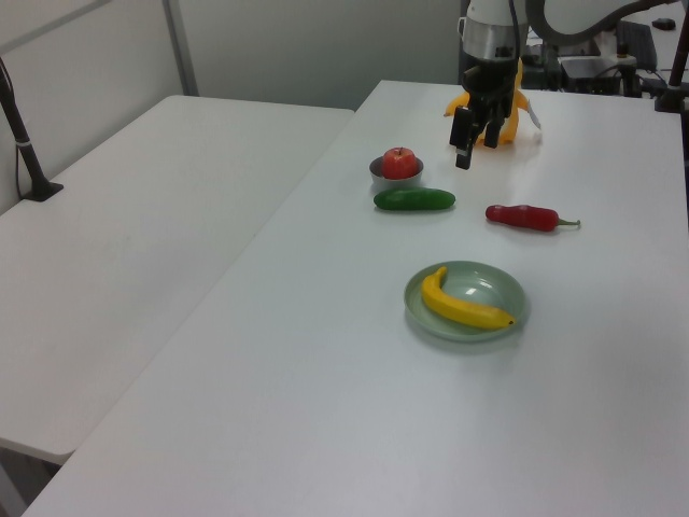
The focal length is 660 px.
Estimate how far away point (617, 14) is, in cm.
77.4
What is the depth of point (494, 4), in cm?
87.5
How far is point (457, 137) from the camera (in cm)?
98.2
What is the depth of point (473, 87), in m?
0.956
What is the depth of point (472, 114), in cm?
94.6
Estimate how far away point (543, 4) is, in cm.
78.1
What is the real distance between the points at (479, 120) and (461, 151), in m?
0.053
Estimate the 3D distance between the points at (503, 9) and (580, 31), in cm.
13.0
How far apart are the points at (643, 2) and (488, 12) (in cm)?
19.9
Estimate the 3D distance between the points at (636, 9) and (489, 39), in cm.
19.5
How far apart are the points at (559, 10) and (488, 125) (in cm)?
30.1
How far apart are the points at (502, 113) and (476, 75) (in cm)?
10.4
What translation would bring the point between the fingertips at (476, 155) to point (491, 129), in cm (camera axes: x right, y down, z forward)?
2.7, -4.4, 1.1
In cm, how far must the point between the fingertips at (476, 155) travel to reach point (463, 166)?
5.6
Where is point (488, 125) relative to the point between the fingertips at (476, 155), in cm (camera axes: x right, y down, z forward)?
2.1, -5.1, 1.1
